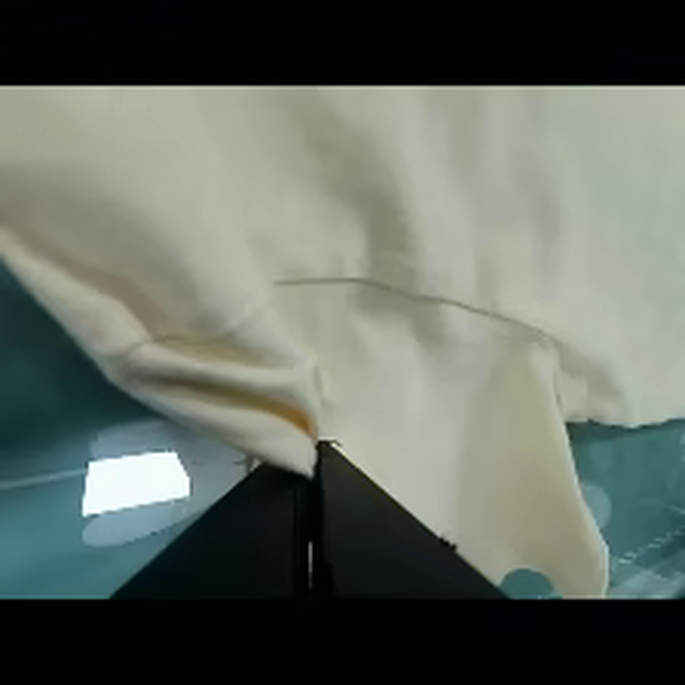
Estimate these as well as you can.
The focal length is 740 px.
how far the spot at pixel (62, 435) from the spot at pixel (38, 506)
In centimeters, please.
1.6 centimeters
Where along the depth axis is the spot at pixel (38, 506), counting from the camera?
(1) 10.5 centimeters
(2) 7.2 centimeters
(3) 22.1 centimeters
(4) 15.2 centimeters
(4)
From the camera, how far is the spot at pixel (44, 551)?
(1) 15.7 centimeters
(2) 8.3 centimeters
(1)
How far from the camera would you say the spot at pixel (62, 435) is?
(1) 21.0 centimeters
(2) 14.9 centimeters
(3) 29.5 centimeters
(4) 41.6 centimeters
(2)
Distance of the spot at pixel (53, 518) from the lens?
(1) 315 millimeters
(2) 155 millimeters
(2)
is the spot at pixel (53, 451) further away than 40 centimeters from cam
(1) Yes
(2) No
(2)
